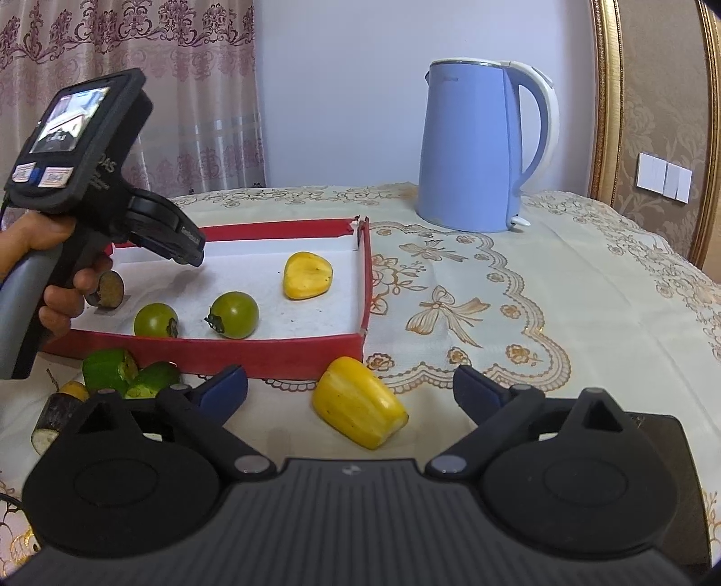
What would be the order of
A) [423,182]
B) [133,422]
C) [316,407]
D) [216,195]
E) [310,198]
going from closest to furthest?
[133,422] < [316,407] < [423,182] < [310,198] < [216,195]

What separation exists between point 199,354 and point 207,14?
53.54 inches

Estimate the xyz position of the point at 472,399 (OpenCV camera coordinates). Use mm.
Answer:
(44, 41, 111)

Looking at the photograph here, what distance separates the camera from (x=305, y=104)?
3.699ft

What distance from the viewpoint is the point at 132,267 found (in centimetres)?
33.9

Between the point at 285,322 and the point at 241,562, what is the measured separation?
21.5 cm

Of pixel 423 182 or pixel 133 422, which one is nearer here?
pixel 133 422

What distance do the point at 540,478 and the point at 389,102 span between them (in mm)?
1155

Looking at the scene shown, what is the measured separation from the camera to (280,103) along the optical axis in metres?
1.169

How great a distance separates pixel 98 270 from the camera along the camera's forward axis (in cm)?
17.4

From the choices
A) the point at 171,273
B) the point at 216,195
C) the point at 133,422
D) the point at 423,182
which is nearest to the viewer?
the point at 133,422

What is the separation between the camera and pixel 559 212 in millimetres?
496

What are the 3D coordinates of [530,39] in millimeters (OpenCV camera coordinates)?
(498, -688, 644)

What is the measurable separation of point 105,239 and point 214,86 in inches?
47.35

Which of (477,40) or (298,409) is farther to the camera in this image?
(477,40)

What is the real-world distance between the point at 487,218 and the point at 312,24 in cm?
108.3

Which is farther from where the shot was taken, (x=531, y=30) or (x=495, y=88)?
(x=531, y=30)

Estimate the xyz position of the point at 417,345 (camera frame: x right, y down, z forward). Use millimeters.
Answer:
(44, 39, 218)

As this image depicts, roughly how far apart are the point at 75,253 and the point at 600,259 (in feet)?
1.663

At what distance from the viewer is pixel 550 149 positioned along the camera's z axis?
32.4cm

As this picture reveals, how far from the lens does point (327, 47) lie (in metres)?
0.983

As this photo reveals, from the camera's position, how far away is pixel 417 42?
847mm

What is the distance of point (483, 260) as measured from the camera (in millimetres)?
333
